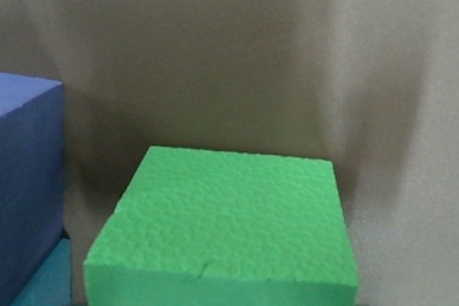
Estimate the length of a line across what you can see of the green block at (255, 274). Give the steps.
Actual size ~ 5.9 cm
Edge pixels: (84, 274), (356, 274)
Size in the image = 356 - 84 = 272 px
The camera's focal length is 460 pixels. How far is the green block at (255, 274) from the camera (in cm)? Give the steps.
Distance = focal length * actual size / size in the image = 460 * 5.9 / 272 = 10.0 cm
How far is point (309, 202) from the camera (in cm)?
12.6
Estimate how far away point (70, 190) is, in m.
0.163
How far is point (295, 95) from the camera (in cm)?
14.7
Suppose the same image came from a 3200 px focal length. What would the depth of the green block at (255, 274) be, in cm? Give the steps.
Distance = focal length * actual size / size in the image = 3200 * 5.9 / 272 = 69.4 cm
